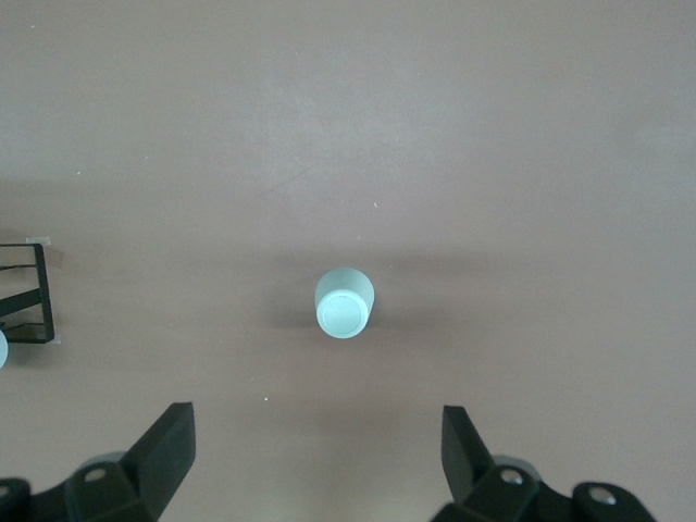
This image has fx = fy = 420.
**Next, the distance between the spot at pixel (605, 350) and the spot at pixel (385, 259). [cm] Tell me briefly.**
31.7 cm

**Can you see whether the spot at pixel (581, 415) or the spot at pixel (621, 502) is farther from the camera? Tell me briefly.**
I think the spot at pixel (581, 415).

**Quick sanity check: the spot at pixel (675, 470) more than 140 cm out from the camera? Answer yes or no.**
No

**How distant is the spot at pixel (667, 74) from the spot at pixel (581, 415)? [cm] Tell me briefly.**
approx 44.1 cm

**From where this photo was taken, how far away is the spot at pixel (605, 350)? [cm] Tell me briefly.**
Roughly 55.2 cm.

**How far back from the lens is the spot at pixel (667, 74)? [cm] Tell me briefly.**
About 48.8 cm.

